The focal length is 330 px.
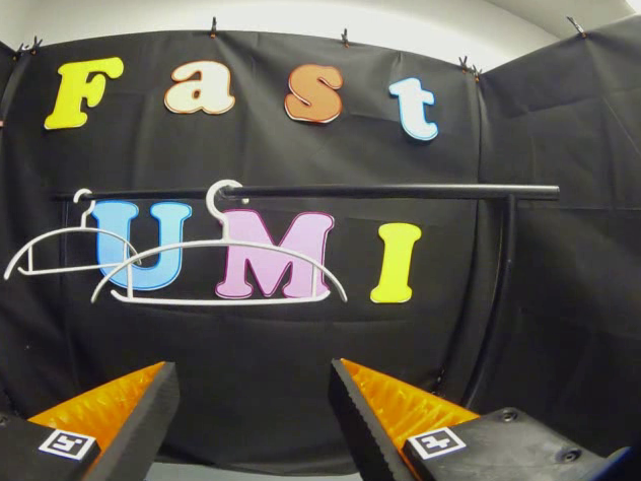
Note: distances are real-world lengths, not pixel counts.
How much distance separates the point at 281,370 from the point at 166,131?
96.7 centimetres

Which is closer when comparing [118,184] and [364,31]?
[118,184]

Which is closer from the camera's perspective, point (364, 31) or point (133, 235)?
point (133, 235)

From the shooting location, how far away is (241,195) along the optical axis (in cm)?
42.1

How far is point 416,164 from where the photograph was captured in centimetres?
110.6

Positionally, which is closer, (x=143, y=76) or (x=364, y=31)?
(x=143, y=76)

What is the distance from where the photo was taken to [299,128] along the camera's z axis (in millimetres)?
996

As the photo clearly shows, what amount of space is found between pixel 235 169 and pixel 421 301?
832 mm

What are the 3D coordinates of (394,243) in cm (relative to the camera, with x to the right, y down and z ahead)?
(25.4, 1.2, 109.8)

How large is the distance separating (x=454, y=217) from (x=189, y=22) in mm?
1380

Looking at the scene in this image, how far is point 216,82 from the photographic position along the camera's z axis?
2.997 feet

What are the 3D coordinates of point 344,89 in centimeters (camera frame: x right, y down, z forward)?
(10.6, -58.9, 102.8)

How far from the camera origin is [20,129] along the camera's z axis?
0.697 meters

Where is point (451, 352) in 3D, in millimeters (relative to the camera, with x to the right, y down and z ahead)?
(559, 519, 1196)

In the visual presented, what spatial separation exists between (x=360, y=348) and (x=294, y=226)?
538mm

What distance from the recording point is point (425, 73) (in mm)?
1119

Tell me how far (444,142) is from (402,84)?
294 mm

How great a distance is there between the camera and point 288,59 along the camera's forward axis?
974 mm

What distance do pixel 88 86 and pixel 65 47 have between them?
0.940 ft

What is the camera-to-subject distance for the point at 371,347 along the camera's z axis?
3.616 ft

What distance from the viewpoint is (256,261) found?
97.6cm
